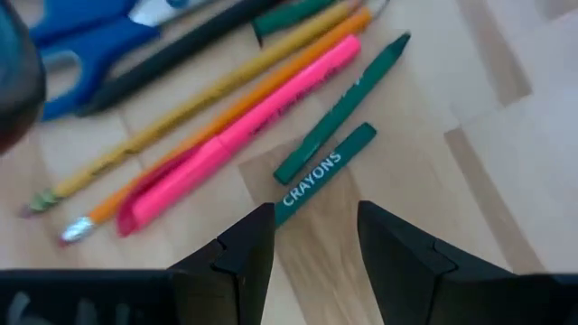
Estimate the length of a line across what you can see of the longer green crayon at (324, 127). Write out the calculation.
Physical size ≈ 8.9 cm
Edges: (278, 180), (409, 33)
Size in pixels = √((409 - 278)² + (180 - 33)²) = 197 px
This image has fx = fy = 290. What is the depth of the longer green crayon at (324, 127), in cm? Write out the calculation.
Distance from the camera = focal length × physical size / size in pixels = 290 × 8.9 / 197 = 13.1 cm
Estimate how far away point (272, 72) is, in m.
0.136
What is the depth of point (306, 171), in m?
0.133
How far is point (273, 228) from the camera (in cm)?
9.6
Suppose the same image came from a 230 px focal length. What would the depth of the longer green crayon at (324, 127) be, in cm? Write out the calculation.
Distance from the camera = focal length × physical size / size in pixels = 230 × 8.9 / 197 = 10.4 cm
